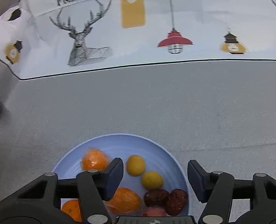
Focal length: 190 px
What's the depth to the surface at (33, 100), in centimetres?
41.6 cm
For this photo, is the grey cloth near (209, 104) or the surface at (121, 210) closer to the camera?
the surface at (121, 210)
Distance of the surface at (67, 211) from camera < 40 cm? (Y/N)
Y
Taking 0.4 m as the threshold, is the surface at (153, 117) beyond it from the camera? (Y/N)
N
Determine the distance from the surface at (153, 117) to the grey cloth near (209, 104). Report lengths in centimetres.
9.6 cm
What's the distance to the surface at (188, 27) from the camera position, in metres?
0.427 m
